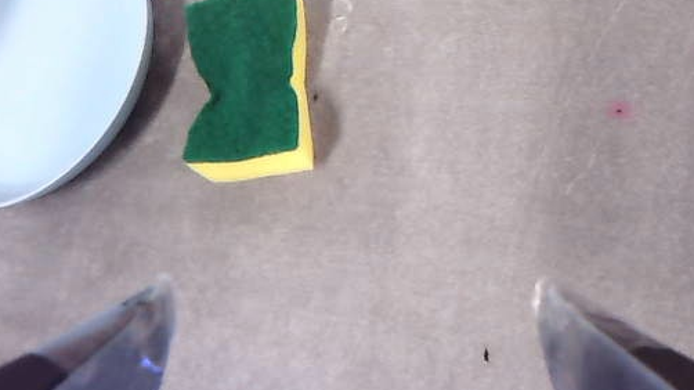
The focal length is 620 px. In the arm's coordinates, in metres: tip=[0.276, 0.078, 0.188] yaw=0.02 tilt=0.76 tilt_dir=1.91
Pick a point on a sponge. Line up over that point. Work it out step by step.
Sponge: pixel (250, 133)
Where the gripper would land: (461, 352)
Error right in the picture ~ -0.096 m
Error up in the picture ~ 0.106 m
Picture right, in the arm's axes = (cos(yaw), sin(yaw)) = (cos(0.02), sin(0.02)) = (1.000, 0.020)
Picture up, in the arm's axes = (-sin(yaw), cos(yaw)) = (-0.020, 1.000)
Move = error right * picture right + error up * picture up = -0.096 * (1.000, 0.020) + 0.106 * (-0.020, 1.000) = (-0.098, 0.104) m
New position = tip + move = (0.276, 0.078) + (-0.098, 0.104) = (0.178, 0.182) m
Length of the move = sqrt((-0.098)**2 + 0.104**2) = 0.143 m
Lined up before moving (within 0.02 m)? 0.143 >= 0.02, so no
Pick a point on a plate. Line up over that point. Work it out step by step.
Plate: pixel (29, 47)
Where the gripper would land: (461, 352)
Error right in the picture ~ -0.278 m
Error up in the picture ~ 0.200 m
Picture right, in the arm's axes = (cos(yaw), sin(yaw)) = (cos(0.02), sin(0.02)) = (1.000, 0.020)
Picture up, in the arm's axes = (-sin(yaw), cos(yaw)) = (-0.020, 1.000)
Move = error right * picture right + error up * picture up = -0.278 * (1.000, 0.020) + 0.200 * (-0.020, 1.000) = (-0.282, 0.194) m
New position = tip + move = (0.276, 0.078) + (-0.282, 0.194) = (-0.006, 0.272) m
Length of the move = sqrt((-0.282)**2 + 0.194**2) = 0.342 m
Lined up before moving (within 0.02 m)? 0.342 >= 0.02, so no
